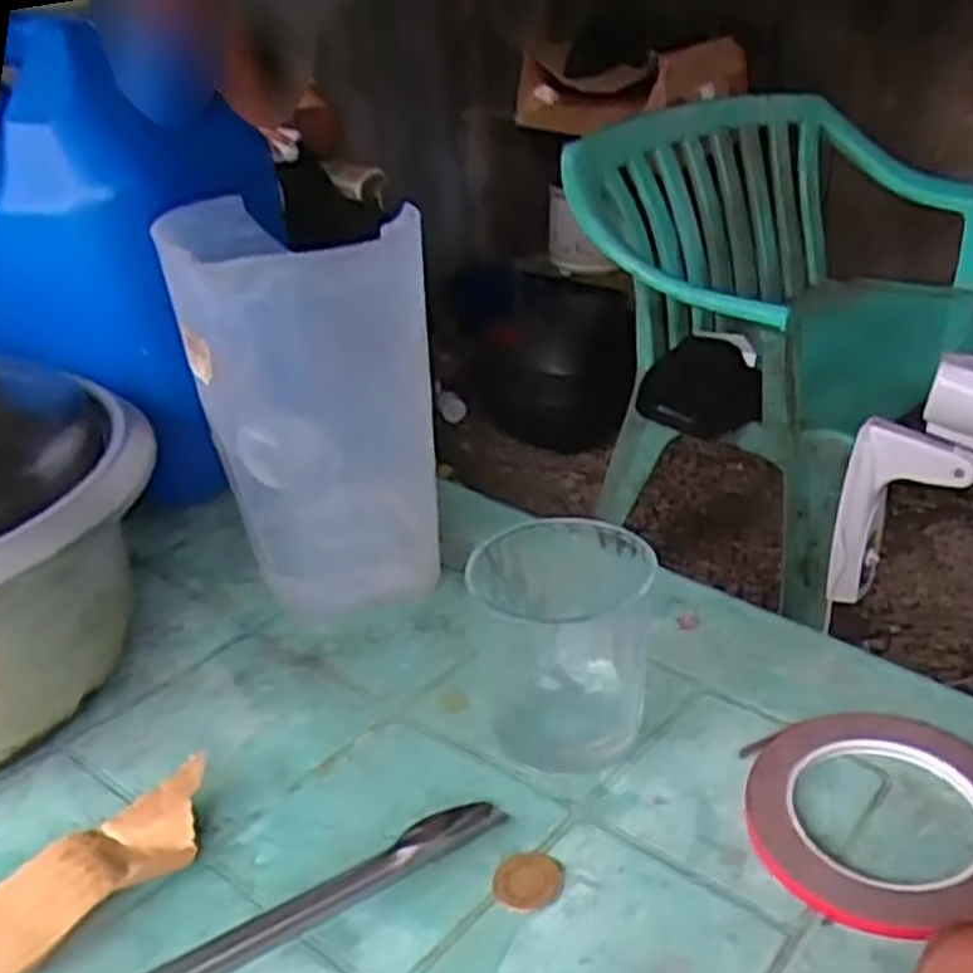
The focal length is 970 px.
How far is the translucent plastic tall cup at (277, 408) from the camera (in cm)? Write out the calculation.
Opposite edges: (226, 195), (339, 618)
Actual span ≈ 21.6 cm
Span in pixels = √((339 - 226)² + (618 - 195)²) = 438 px
Distance = focal length × actual span / span in pixels = 970 × 21.6 / 438 = 47.8 cm
